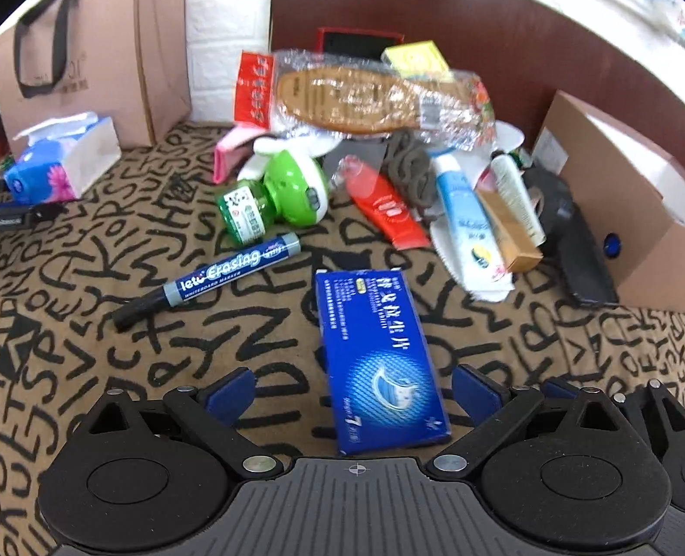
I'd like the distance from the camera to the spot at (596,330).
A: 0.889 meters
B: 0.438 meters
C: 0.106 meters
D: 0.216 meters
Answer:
D
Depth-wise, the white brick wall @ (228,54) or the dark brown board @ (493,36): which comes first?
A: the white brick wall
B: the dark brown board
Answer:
B
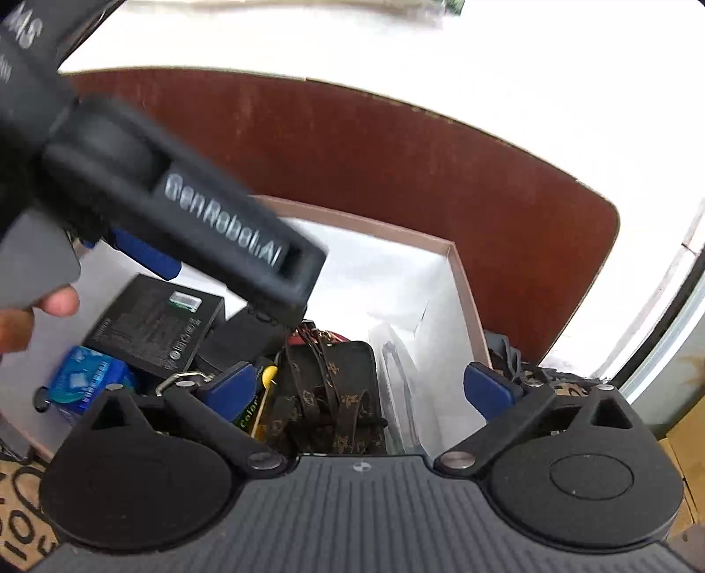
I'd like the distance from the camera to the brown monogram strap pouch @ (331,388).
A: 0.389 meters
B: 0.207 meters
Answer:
B
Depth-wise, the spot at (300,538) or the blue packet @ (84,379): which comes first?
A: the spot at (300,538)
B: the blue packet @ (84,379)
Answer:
A
